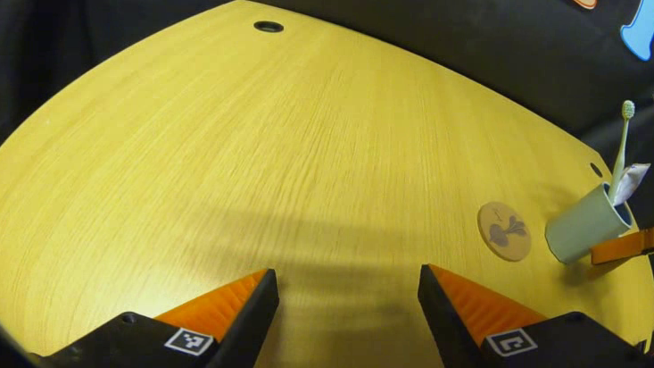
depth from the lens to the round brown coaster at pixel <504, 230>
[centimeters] 26.8 centimeters
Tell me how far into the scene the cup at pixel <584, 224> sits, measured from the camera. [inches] 8.9 inches
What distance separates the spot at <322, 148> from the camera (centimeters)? 27.9 centimeters
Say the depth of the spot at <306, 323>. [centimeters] 17.2 centimeters
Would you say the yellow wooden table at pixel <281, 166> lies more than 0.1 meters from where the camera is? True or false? true
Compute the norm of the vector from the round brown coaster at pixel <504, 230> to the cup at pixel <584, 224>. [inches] 4.2 inches
